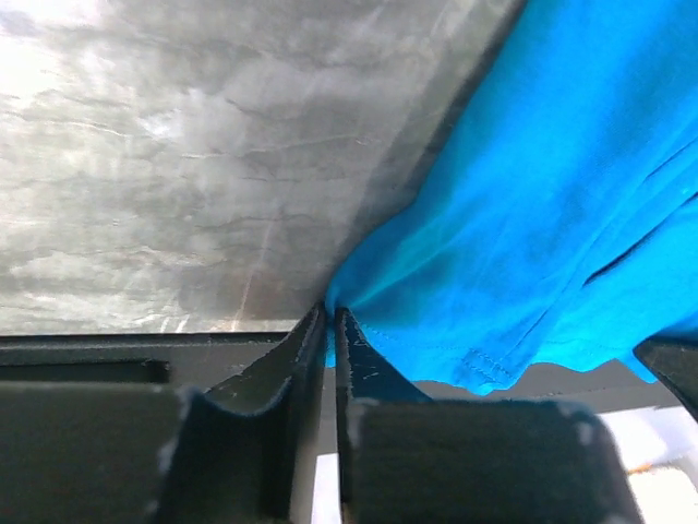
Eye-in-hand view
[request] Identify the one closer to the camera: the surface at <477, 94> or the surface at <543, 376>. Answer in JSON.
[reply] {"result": "surface at <477, 94>"}
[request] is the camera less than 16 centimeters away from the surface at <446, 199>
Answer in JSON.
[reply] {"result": true}
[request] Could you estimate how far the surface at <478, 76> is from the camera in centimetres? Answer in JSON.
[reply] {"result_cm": 9.5}
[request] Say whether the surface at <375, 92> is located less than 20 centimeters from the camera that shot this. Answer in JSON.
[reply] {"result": true}
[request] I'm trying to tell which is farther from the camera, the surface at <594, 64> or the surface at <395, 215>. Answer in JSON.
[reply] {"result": "surface at <395, 215>"}
